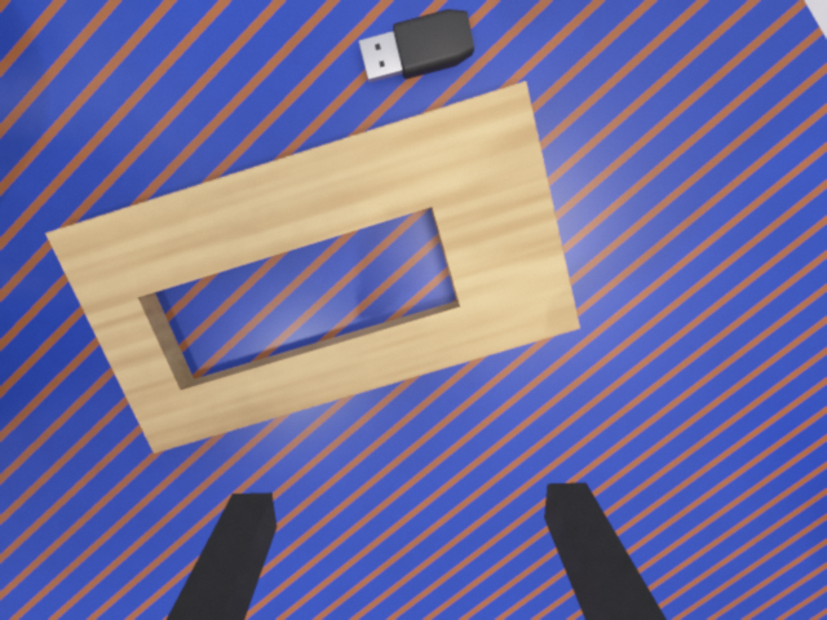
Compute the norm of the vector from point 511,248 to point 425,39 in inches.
2.9 inches

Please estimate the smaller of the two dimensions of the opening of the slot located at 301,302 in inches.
1.5 inches

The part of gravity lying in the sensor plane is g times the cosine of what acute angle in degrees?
77°

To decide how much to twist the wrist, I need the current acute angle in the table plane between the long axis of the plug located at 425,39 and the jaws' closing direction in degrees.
13°

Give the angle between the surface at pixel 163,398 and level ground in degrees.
0°

